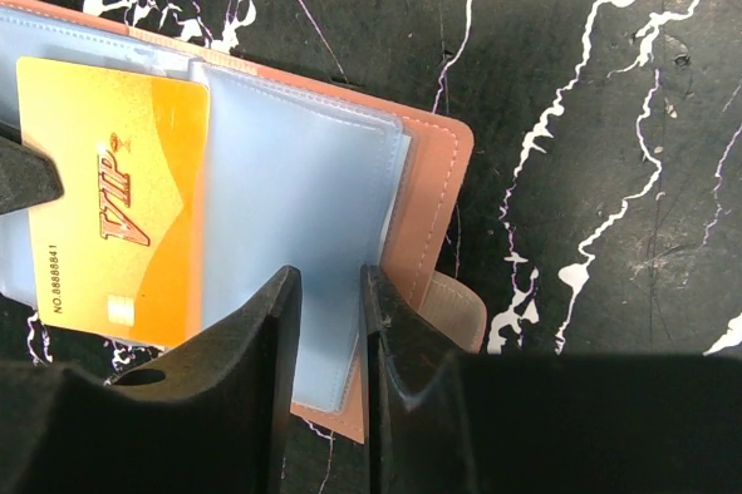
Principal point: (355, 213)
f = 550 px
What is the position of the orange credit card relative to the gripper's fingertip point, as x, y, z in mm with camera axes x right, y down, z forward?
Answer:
-58, -42, 0
